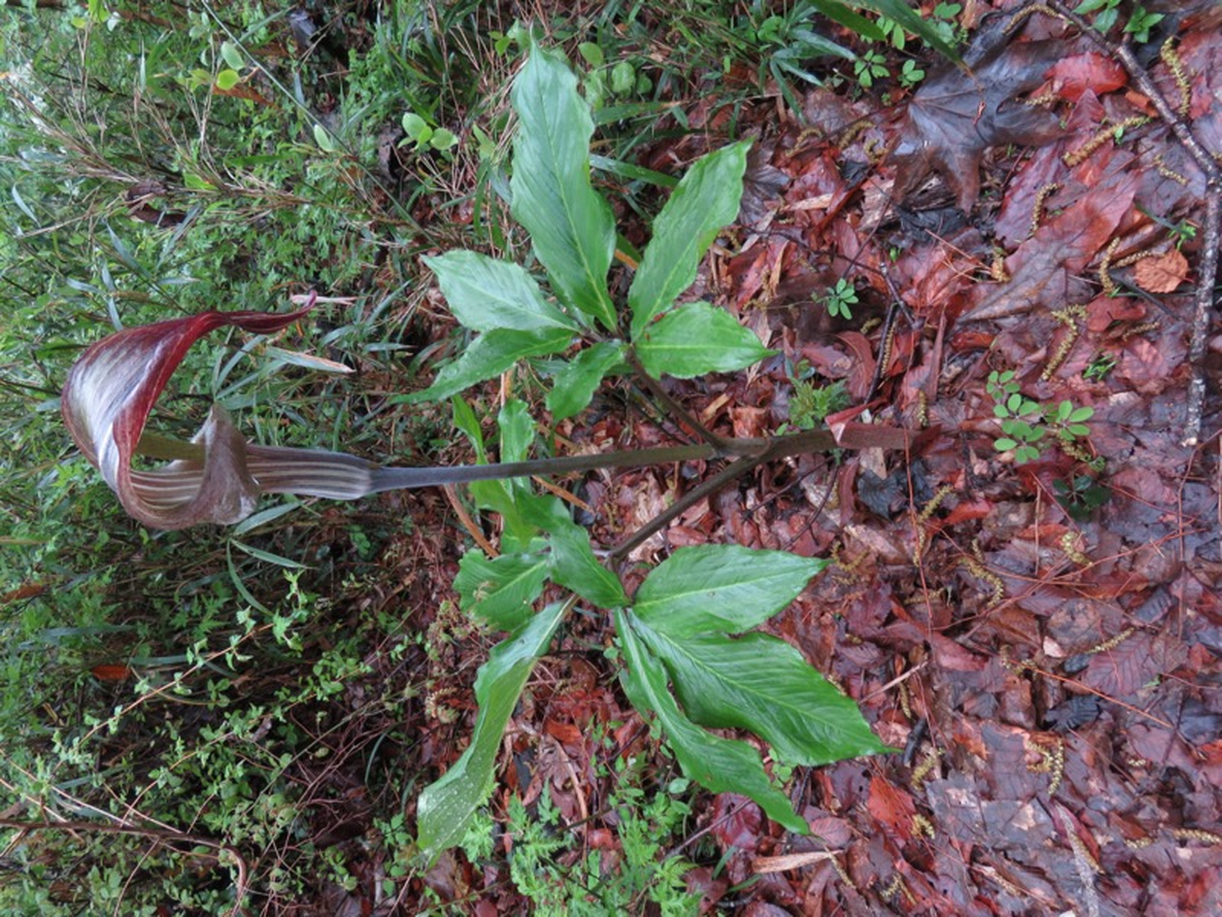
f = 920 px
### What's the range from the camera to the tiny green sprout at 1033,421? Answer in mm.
476

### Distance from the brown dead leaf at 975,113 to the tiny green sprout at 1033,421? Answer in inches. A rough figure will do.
7

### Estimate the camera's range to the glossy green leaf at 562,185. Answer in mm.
375

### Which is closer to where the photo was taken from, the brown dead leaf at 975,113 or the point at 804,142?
brown dead leaf at 975,113

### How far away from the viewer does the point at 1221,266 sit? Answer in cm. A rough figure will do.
43

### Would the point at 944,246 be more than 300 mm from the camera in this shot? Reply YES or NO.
YES

